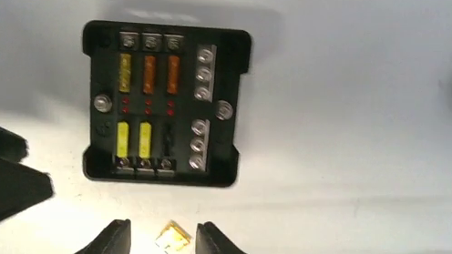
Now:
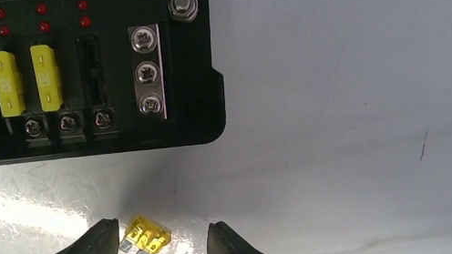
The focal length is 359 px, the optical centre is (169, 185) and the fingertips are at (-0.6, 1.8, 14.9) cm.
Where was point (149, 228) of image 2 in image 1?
[176, 232]
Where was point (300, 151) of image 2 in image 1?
[278, 200]
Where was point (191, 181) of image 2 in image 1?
[209, 207]
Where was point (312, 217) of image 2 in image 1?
[280, 242]
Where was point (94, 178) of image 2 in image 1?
[156, 197]
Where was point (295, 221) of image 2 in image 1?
[269, 243]
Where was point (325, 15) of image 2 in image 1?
[305, 124]
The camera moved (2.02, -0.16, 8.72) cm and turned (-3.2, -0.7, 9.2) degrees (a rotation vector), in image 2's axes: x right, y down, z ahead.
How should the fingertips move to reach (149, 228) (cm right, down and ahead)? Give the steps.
In image 1: (176, 232)
Lens distortion: small
With the camera's turn undone = (176, 232) rotated by (3.2, 0.7, -9.2) degrees = (186, 210)
Parallax in x = 186 - 149 = 37 px
Pixels from centre = 186 - 169 = 17 px
Depth = (focal length * move right - pixels from centre * move ahead) / parallax = (359 * 2.02 - 17 * 8.72) / 37 = (725.18 - 148.24) / 37 = 576.94 / 37 = 15.6 cm
Right of the camera = (x - centre x) * depth / focal length = (149 - 169) * 15.6 / 359 = -0.9 cm
Down from the camera = (y - centre y) * depth / focal length = (228 - 185) * 15.6 / 359 = 1.9 cm
Offset = (right, down, depth) - fingertips = (-0.9, 1.9, 15.6) - (-0.6, 1.8, 14.9) = (-0.3, 0.1, 0.7) cm
Would closing now pinch that exact spot? yes
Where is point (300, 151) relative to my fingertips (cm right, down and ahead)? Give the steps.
In image 1: (278, 200)
Lens distortion: small
With the camera's turn undone = (278, 200) rotated by (3.2, 0.7, -9.2) degrees = (282, 162)
Parallax in x = 282 - 300 = -18 px
Pixels from centre = 282 - 169 = 113 px
Depth = (focal length * move right - pixels from centre * move ahead) / parallax = (359 * 2.02 - 113 * 8.72) / (-18) = (725.18 - 985.36) / (-18) = -260.18 / (-18) = 14.5 cm
Right of the camera = (x - centre x) * depth / focal length = (300 - 169) * 14.5 / 359 = 5.3 cm
Down from the camera = (y - centre y) * depth / focal length = (151 - 185) * 14.5 / 359 = -1.4 cm
Offset = (right, down, depth) - fingertips = (5.3, -1.4, 14.5) - (-0.6, 1.8, 14.9) = (5.9, -3.2, -0.4) cm
Would closing now pinch that exact spot? no
